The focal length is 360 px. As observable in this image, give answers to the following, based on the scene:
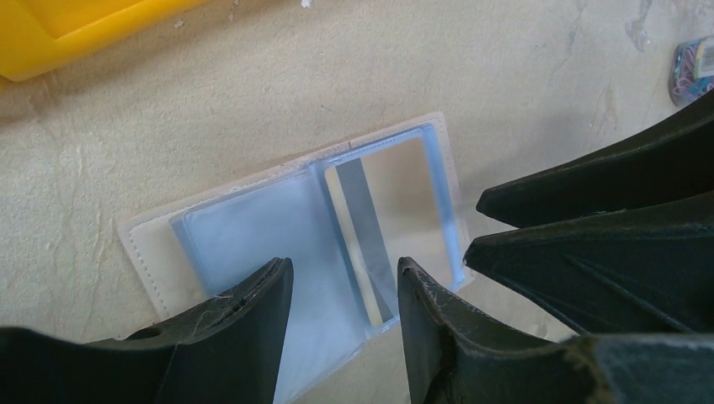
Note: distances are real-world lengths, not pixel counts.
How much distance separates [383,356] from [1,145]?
0.186 m

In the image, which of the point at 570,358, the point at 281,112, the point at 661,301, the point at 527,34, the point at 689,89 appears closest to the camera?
the point at 570,358

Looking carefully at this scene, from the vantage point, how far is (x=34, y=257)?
0.124m

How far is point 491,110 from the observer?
0.706 ft

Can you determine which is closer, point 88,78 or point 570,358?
point 570,358

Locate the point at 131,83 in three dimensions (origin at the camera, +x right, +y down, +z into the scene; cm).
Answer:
(-8.4, -4.4, 13.0)

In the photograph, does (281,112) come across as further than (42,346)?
Yes

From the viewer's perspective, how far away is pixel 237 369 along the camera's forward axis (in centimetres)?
8.0

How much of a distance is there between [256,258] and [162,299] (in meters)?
0.040

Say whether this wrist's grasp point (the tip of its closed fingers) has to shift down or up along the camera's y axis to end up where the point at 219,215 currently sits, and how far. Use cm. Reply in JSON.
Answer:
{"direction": "up", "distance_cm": 2.1}

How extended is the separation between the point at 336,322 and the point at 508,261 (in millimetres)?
87

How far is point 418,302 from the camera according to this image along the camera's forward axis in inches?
3.81

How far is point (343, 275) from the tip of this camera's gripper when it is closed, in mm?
28

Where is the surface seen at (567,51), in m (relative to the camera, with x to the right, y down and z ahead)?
(0.138, -0.104, 0.241)

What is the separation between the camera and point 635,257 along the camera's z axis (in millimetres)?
116

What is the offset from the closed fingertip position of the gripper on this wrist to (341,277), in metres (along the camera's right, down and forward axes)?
(-0.002, 0.009, 0.026)

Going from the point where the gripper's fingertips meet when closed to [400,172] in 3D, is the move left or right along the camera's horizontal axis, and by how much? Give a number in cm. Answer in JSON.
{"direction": "right", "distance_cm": 2.7}

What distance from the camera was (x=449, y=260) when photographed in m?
0.207

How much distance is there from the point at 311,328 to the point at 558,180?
12.9cm

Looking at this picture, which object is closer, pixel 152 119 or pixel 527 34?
pixel 152 119

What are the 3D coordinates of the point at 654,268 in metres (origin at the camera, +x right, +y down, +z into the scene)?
(0.094, 0.020, 0.115)

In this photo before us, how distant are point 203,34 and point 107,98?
4.2 cm

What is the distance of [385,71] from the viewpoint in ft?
0.584

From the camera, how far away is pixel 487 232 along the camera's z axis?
22.8 centimetres

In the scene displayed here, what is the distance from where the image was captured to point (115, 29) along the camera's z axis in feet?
0.332

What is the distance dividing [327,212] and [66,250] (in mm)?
99

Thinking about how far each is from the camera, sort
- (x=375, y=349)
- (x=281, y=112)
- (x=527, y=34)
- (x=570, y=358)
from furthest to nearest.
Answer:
(x=527, y=34), (x=375, y=349), (x=281, y=112), (x=570, y=358)
